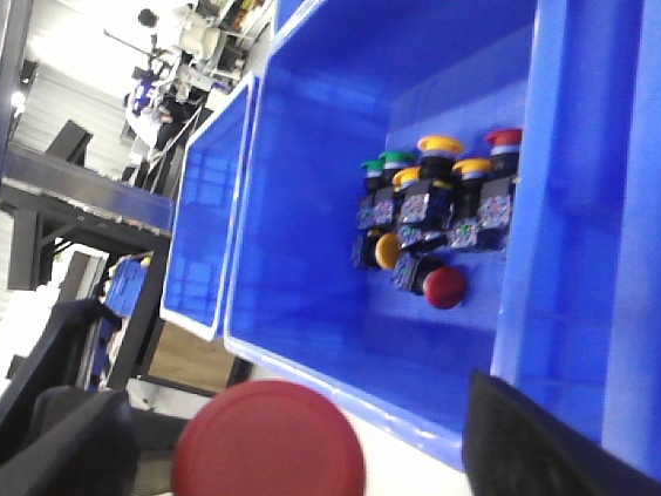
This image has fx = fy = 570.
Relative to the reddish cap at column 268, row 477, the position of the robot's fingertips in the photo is higher.
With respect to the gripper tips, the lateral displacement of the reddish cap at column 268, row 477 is 6 mm to the left.
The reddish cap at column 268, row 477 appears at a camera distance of 102 mm.
